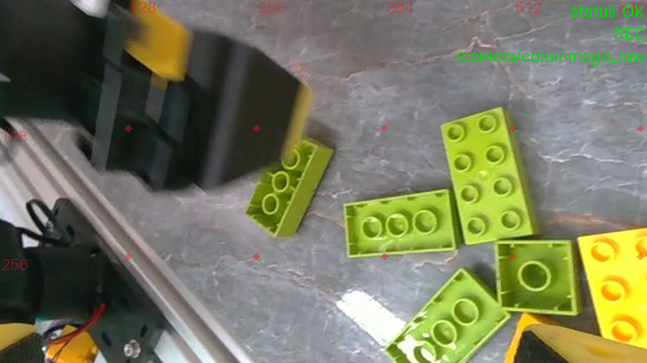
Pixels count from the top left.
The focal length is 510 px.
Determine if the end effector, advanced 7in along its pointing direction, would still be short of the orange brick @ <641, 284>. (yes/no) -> No
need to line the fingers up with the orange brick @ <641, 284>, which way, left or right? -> Right!
